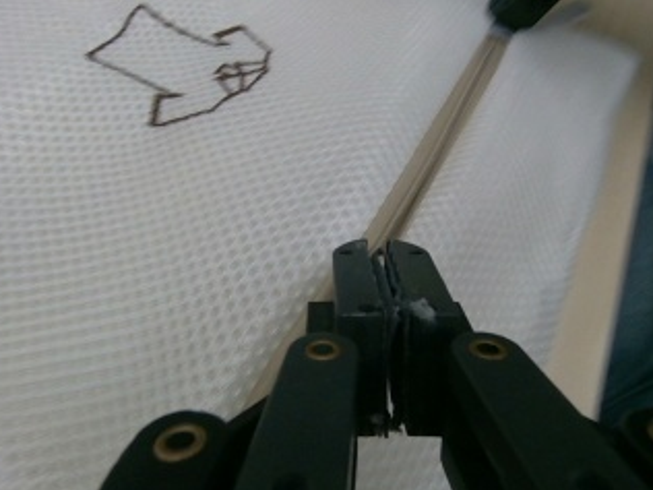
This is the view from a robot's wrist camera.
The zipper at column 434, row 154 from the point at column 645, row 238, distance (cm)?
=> About 17.2 cm, straight-line.
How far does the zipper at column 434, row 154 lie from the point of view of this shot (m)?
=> Looks like 0.190 m.
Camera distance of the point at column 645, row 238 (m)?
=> I'd estimate 0.267 m.
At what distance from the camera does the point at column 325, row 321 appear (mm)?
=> Roughly 87 mm from the viewpoint.
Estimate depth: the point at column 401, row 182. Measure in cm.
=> Looks like 17.9 cm.
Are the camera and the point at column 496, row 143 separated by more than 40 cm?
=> no
